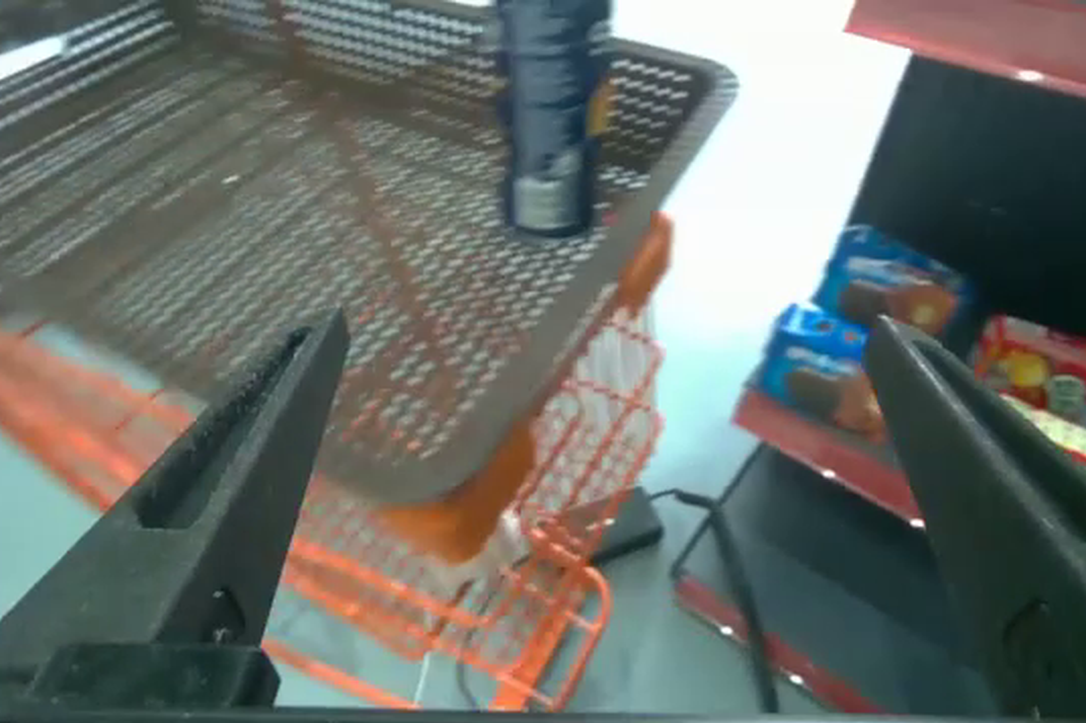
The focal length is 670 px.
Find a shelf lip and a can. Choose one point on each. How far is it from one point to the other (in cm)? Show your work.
Shelf lip: at (807, 442), depth ≈ 66.9 cm
Can: at (550, 31), depth ≈ 31.4 cm
Gap across the image ≈ 34.8 cm
Depth gap = 66.9 - 31.4 = 35.5 cm
Straight-line distance = √(gap across the image² + depth gap²) = √(34.8² + 35.5²) = 49.7 cm
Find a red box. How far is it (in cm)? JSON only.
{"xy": [1064, 373], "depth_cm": 59.1}
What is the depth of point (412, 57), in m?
0.496
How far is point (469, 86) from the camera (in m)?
0.487
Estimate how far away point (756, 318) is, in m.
1.397
